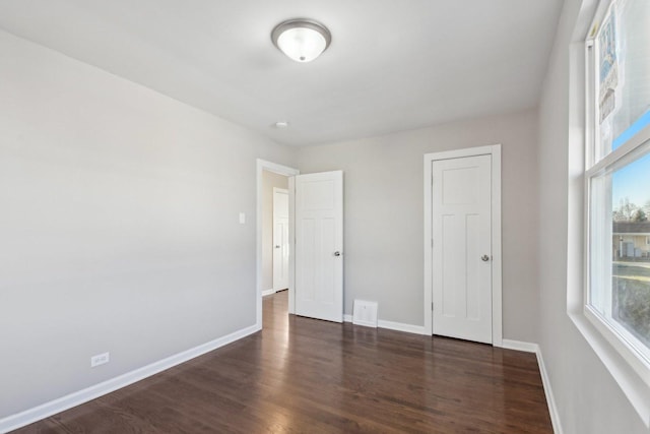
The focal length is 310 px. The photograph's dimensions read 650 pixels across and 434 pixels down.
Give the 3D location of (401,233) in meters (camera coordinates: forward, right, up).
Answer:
(3.97, 0.97, -0.21)

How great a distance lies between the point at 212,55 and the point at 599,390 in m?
2.79

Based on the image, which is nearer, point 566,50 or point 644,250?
point 644,250

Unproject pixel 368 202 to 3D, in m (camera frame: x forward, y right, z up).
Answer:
(4.23, 0.58, 0.19)

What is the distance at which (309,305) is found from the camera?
4543 mm

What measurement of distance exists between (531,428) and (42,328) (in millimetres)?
3324

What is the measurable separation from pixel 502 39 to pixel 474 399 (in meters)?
2.56

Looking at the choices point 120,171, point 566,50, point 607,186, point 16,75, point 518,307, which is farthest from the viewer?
point 518,307

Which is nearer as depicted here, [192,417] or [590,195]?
[590,195]

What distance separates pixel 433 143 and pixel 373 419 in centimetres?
299

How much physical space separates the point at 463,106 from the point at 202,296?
131 inches

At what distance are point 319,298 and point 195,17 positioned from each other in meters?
3.56

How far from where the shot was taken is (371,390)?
2.49 meters

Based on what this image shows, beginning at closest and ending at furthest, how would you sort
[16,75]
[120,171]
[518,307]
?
[16,75], [120,171], [518,307]

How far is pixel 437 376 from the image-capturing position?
2717mm

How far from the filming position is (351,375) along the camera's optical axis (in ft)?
9.01

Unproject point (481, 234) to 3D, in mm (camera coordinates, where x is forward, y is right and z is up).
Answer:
(3496, 1751, -193)

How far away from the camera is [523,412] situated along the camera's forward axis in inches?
86.0

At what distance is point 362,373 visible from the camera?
2.78 metres

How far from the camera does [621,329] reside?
3.48 feet

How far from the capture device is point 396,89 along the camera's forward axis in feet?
9.23

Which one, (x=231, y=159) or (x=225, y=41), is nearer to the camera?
(x=225, y=41)

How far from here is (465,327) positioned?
3.55 metres
